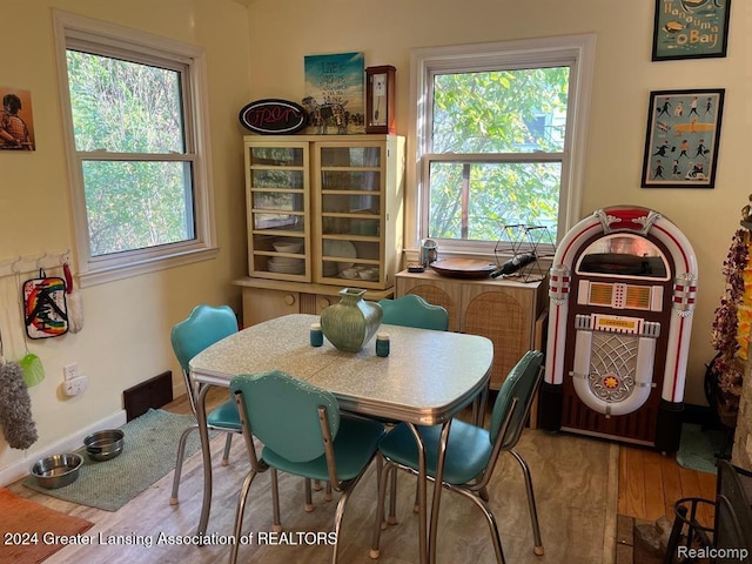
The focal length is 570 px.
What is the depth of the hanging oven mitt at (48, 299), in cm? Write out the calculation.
Edges: (42, 268), (47, 338)
Real size ≈ 33.1 cm
Apparent size = √((47 − 42)² + (338 − 268)²) = 70 px
Distance = focal length × real size / apparent size = 570 × 33.1 / 70 = 269.5 cm
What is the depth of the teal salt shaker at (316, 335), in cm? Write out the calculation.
Edges: (316, 323), (316, 347)
Real size ≈ 9.8 cm
Apparent size = 347 − 323 = 24 px
Distance = focal length × real size / apparent size = 570 × 9.8 / 24 = 232.8 cm
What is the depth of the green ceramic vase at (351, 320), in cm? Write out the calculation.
Edges: (377, 303), (336, 348)
Real size ≈ 23.6 cm
Apparent size = √((377 − 336)² + (348 − 303)²) = 61 px
Distance = focal length × real size / apparent size = 570 × 23.6 / 61 = 220.5 cm
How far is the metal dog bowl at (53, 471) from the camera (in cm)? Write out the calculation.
Edges: (31, 477), (83, 460)
Real size ≈ 25.2 cm
Apparent size = √((83 − 31)² + (477 − 460)²) = 55 px
Distance = focal length × real size / apparent size = 570 × 25.2 / 55 = 261.2 cm
